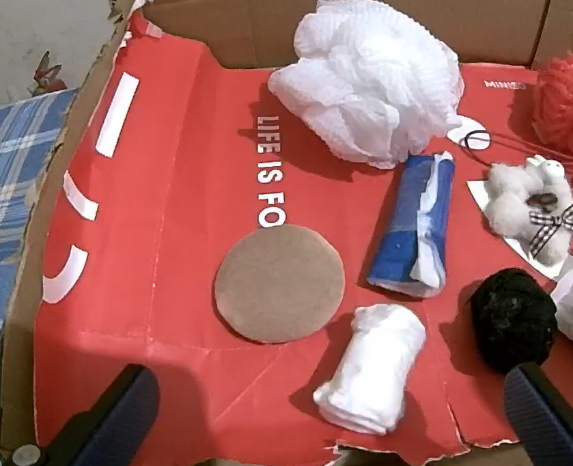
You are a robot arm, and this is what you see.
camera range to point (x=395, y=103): 178 millimetres
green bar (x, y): not in view
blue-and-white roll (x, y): (x=415, y=225)
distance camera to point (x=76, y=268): 156 millimetres
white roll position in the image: (x=374, y=368)
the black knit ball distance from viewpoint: 136 millimetres
